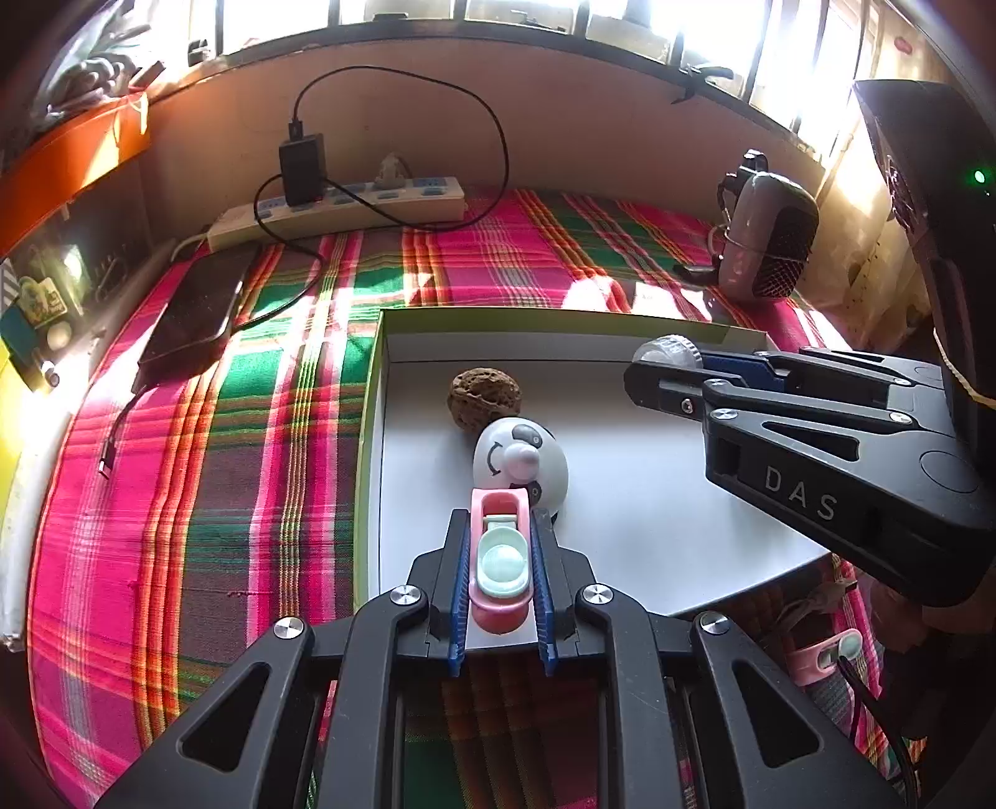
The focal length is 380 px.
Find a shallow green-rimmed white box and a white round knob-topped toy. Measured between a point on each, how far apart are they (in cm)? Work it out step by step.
Shallow green-rimmed white box: pixel (662, 534), depth ≈ 15.3 cm
White round knob-topped toy: pixel (516, 453), depth ≈ 14.3 cm
Gap across the image ≈ 7.5 cm
Depth gap = 15.3 - 14.3 = 1.0 cm
Total distance = √(gap across the image² + depth gap²) = √(7.5² + 1.0²) = 7.6 cm
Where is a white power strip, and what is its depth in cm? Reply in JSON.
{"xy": [423, 200], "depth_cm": 29.8}
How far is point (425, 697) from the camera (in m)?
0.106
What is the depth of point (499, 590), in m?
0.096
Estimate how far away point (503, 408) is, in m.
0.159
